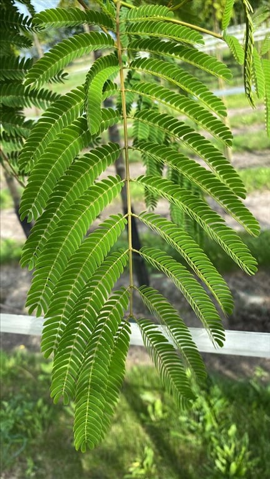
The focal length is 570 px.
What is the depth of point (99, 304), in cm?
43.0
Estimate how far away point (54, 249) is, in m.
0.433
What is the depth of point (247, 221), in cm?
43.9
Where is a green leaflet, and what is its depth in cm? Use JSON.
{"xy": [97, 375], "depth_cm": 42.2}
